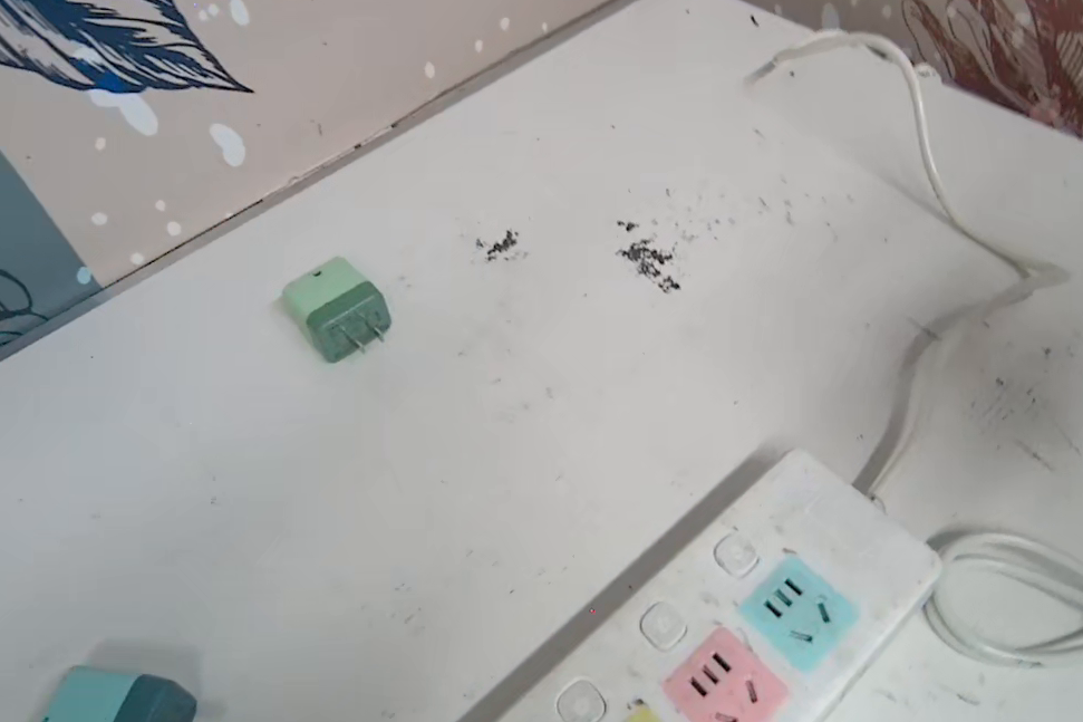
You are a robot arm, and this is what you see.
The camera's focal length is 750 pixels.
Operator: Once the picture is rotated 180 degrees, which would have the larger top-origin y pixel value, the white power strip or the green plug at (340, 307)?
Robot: the green plug
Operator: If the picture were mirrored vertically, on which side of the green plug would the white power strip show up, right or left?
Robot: right
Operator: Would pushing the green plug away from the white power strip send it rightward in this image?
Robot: no
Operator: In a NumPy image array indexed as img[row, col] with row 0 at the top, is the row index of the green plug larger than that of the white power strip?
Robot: no
